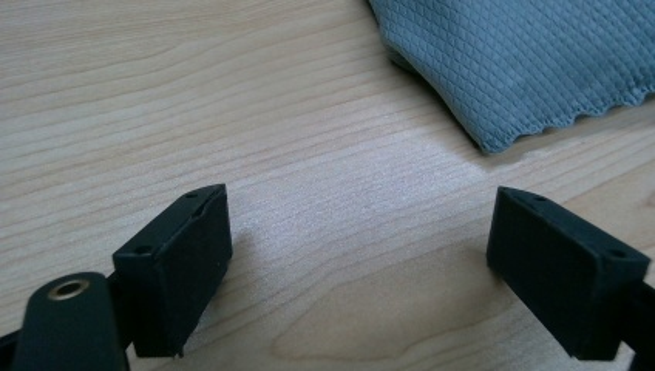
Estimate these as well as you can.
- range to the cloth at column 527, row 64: 11.6 centimeters
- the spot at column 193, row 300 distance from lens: 7.0 centimeters
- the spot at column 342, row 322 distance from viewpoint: 9.3 centimeters
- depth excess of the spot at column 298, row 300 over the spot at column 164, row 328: 3.3 centimeters
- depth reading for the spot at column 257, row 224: 10.6 centimeters
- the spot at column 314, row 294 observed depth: 9.6 centimeters
